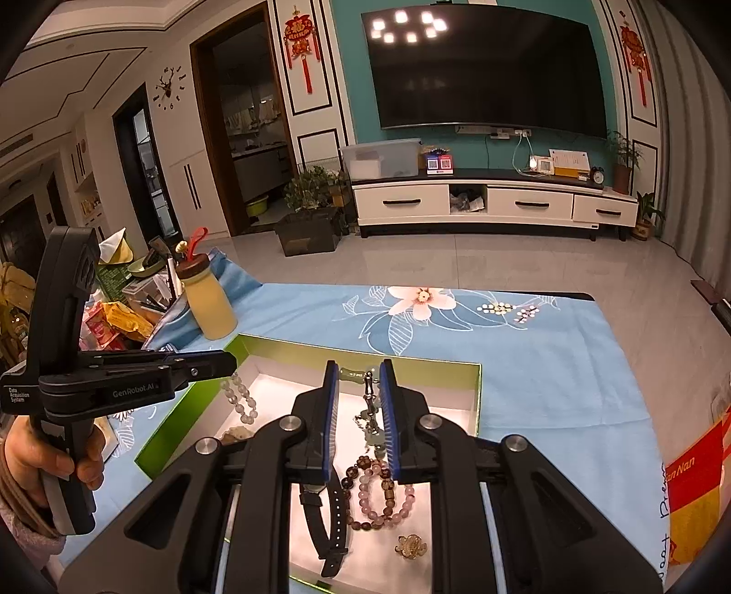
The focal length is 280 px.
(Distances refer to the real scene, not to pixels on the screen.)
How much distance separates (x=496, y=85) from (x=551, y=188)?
2.508 ft

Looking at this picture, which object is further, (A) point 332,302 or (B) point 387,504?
(A) point 332,302

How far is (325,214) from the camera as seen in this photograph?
175.2 centimetres

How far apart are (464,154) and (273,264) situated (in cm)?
151.8

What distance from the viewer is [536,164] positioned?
1.483 metres

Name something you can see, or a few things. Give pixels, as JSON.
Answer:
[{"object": "pale grey bead bracelet", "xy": [240, 398]}]

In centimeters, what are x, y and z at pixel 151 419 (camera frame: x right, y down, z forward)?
(-30.3, 17.6, 29.4)

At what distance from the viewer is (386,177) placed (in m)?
1.628

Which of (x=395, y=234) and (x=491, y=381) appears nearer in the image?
(x=491, y=381)

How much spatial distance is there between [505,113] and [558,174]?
0.549 m

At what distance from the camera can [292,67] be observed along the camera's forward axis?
1.523 meters

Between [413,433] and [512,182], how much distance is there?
1.758m

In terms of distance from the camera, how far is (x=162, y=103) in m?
1.849

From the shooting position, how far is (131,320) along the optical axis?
0.414 m

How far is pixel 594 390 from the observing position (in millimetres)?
233

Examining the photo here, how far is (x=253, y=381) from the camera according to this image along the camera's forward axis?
34.4 cm

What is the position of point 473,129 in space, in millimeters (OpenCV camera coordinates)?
(758, -1144, 1556)

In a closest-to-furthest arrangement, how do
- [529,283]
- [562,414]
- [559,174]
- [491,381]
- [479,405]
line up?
[479,405] → [562,414] → [491,381] → [529,283] → [559,174]
